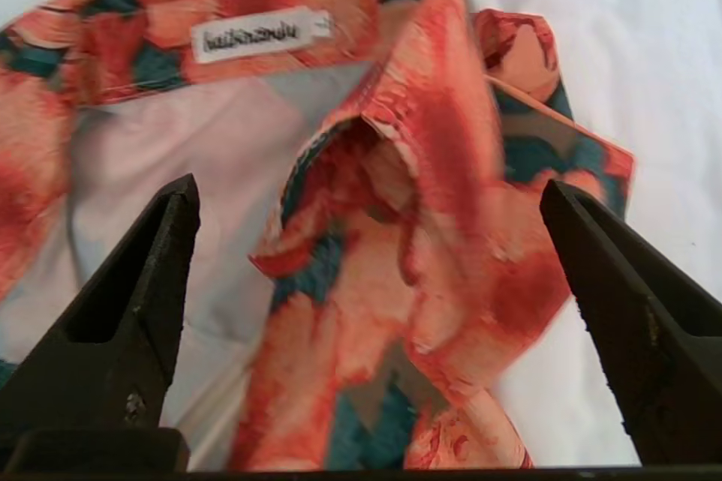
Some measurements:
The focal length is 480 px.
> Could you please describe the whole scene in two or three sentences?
A crumpled piece of fabric with a red-orange and teal pattern and a pale grey inner side lies on a white surface. A small white label with dark lettering is attached near the top. Two dark gripper fingers reach in from the left and right sides of the view.
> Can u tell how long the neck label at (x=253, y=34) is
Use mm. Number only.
61
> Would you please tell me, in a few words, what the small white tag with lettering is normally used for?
Showing the brand name.
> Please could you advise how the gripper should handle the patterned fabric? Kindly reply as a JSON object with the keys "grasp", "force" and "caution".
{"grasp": "pinch the raised fold between the two fingers", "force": "gentle but firm enough to stop the cloth slipping", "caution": "lift slowly and avoid pulling on the sewn-on label"}
